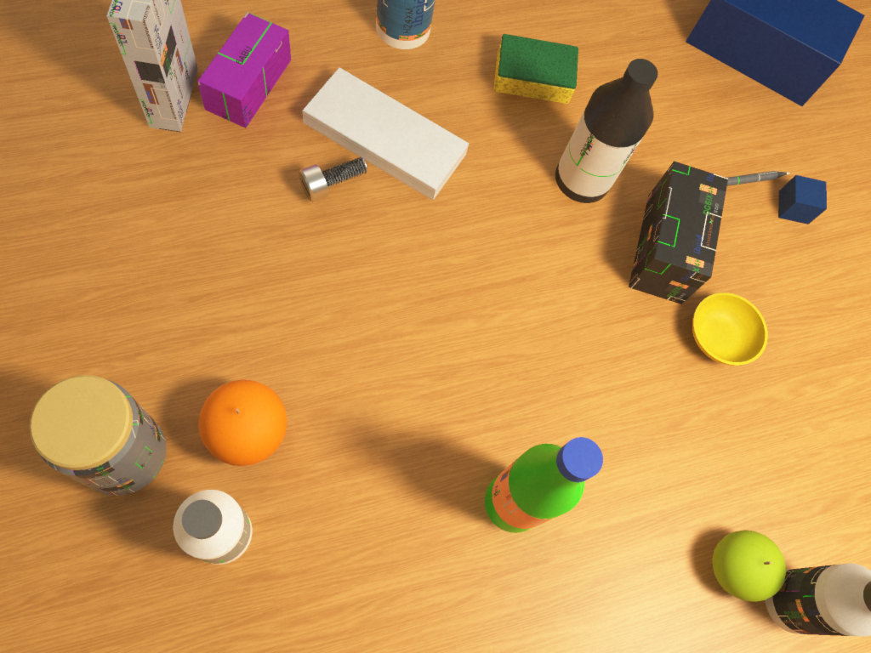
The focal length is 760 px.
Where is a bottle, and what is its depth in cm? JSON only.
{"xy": [542, 484], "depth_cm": 60.1}
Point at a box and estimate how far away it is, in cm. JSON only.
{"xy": [679, 233], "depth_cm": 81.0}
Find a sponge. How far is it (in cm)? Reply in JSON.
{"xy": [536, 69], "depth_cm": 91.7}
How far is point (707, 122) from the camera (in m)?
0.963
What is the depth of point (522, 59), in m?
0.919
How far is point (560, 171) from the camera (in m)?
0.885
